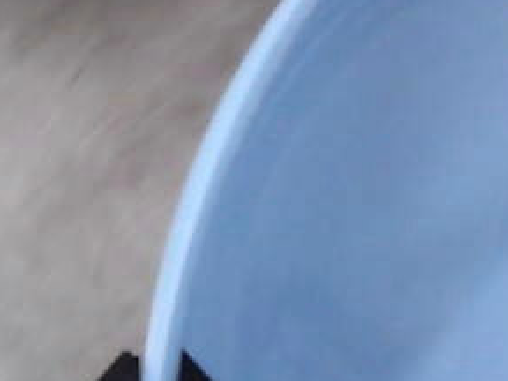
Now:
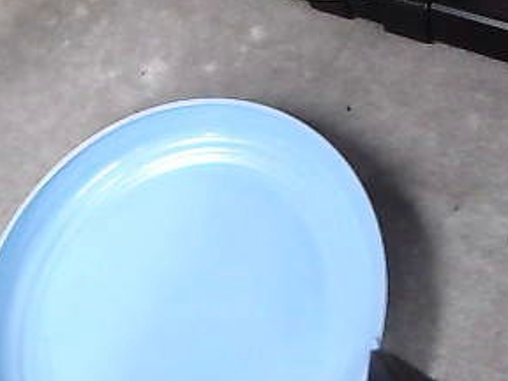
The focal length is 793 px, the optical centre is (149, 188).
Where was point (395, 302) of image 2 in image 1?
hidden
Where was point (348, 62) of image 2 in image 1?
hidden
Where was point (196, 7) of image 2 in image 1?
out of view
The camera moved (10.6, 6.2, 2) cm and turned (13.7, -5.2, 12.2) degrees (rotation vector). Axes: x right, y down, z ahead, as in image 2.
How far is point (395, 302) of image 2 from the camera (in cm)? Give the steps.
In image 1: hidden, so can't triangulate
Depth ≈ 31.9 cm
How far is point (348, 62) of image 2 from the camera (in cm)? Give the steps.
In image 1: hidden, so can't triangulate
Depth ≈ 38.3 cm
